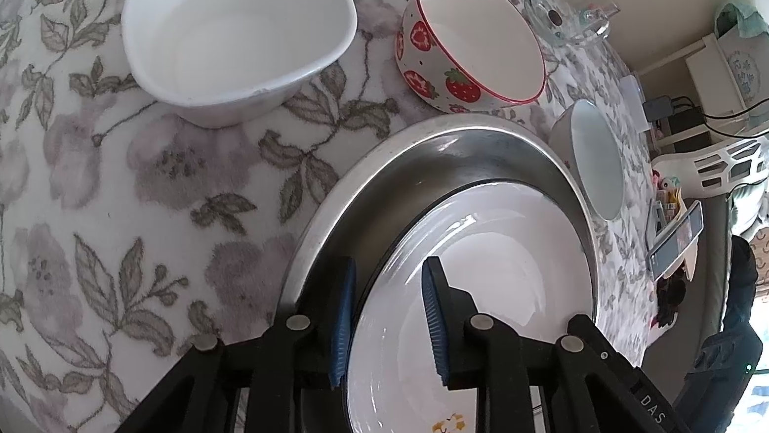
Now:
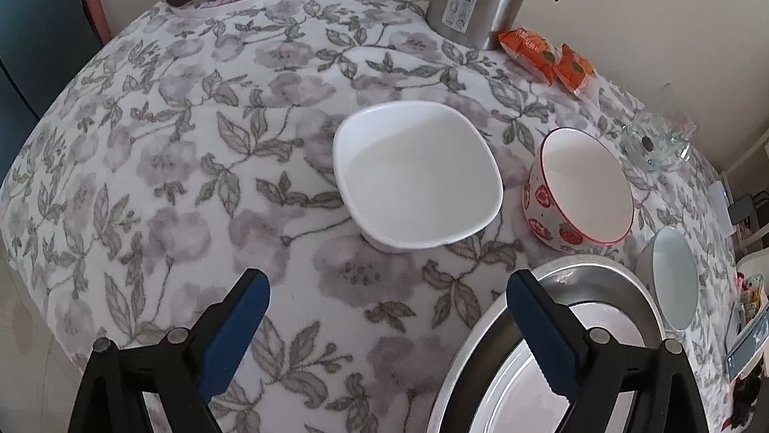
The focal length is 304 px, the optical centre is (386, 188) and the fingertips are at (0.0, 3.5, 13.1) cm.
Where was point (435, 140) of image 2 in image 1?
out of view
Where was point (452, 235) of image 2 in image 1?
[280, 77]
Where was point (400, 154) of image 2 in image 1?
[228, 2]
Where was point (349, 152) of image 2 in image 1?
[155, 8]
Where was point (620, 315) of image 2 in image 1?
[538, 197]
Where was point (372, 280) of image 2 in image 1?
[195, 169]
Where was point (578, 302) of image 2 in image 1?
[479, 181]
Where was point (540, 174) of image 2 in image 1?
[416, 10]
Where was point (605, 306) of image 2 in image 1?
[517, 185]
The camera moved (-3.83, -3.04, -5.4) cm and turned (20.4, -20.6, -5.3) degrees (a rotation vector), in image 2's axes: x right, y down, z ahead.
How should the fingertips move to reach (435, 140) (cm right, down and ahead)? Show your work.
Match in image 1: out of view, so can't triangulate
Depth by eye ≈ 23.9 cm
Right of the camera = (x - centre x) * depth / focal length = (435 - 386) * 23.9 / 304 = 3.9 cm
Down from the camera = (y - centre y) * depth / focal length = (140 - 188) * 23.9 / 304 = -3.8 cm
Offset = (right, down, depth) - fingertips = (3.9, -3.8, 23.9) - (0.0, 3.5, 13.1) = (3.9, -7.3, 10.8) cm
If I closed now, would that point be between the fingertips? no
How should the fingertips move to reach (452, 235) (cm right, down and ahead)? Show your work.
Match in image 1: (280, 77)
Lens distortion: too large to triangulate
Depth by eye ≈ 17.5 cm
Right of the camera = (x - centre x) * depth / focal length = (452 - 386) * 17.5 / 304 = 3.8 cm
Down from the camera = (y - centre y) * depth / focal length = (235 - 188) * 17.5 / 304 = 2.7 cm
Offset = (right, down, depth) - fingertips = (3.8, 2.7, 17.5) - (0.0, 3.5, 13.1) = (3.8, -0.8, 4.4) cm
If I closed now, would that point be between the fingertips? no
